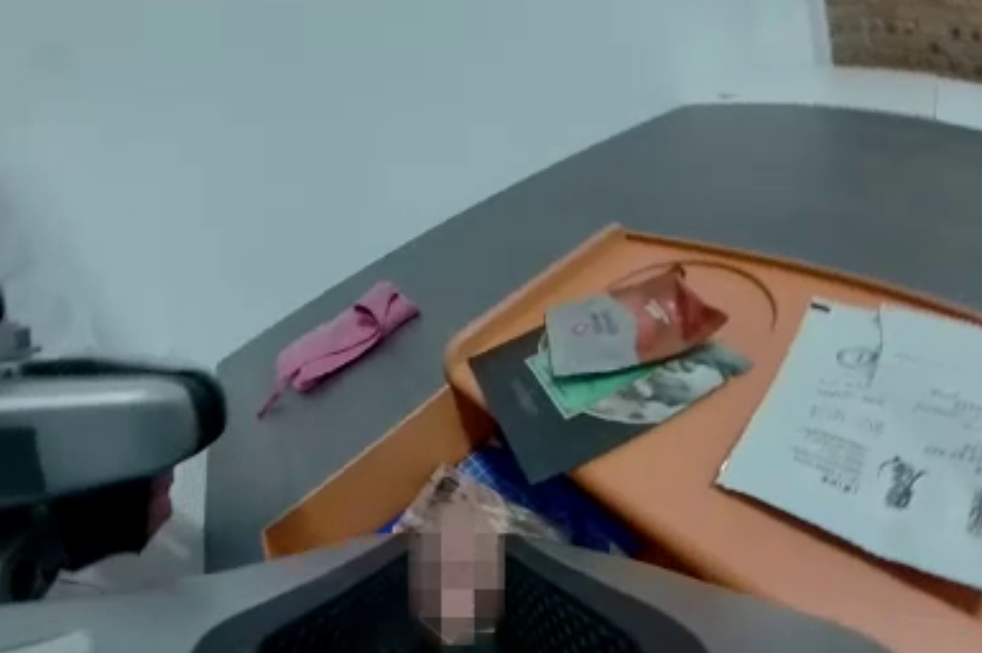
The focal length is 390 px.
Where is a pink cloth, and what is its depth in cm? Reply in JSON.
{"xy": [383, 309], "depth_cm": 38.5}
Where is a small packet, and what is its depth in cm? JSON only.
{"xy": [646, 322], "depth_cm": 15.3}
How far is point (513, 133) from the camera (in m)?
0.644
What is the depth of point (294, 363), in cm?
37.3
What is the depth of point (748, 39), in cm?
85.2
